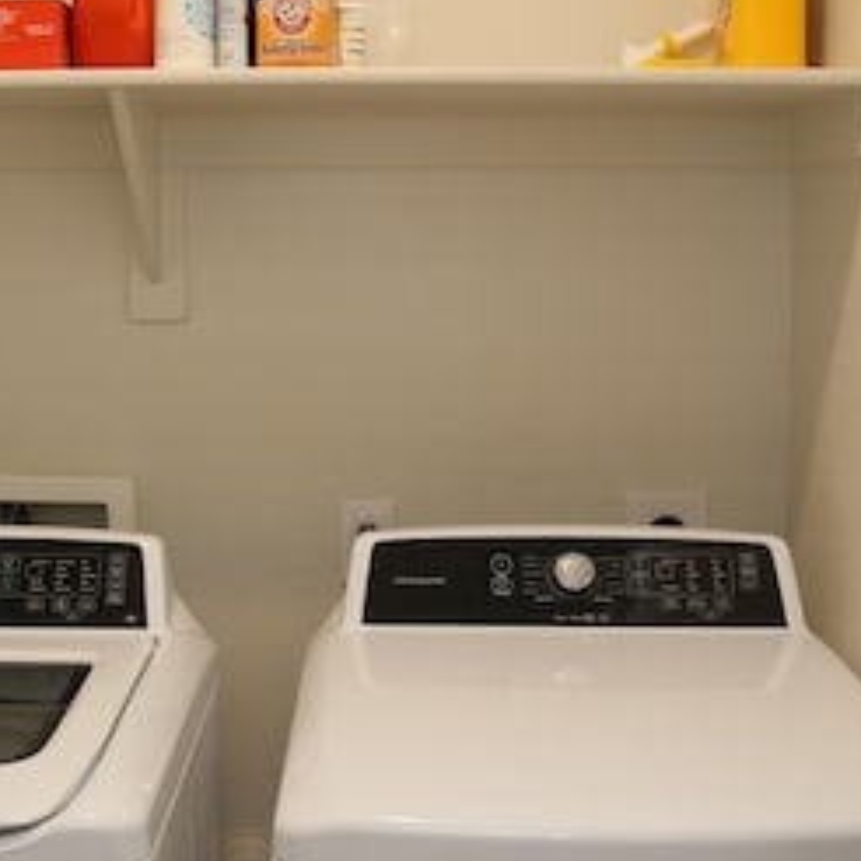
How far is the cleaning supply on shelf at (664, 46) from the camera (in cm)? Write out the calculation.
Edges: (622, 54), (717, 48)
Actual size ≈ 12.7 cm
Apparent size = √((717 − 622)² + (54 − 48)²) = 95 px
Focal length ≈ 1410 px
Depth = focal length × actual size / apparent size = 1410 × 12.7 / 95 = 188.5 cm
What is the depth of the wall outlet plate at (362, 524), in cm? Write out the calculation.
Edges: (348, 498), (348, 566)
Actual size ≈ 10.3 cm
Apparent size = 566 − 498 = 68 px
Depth = focal length × actual size / apparent size = 1410 × 10.3 / 68 = 213.6 cm
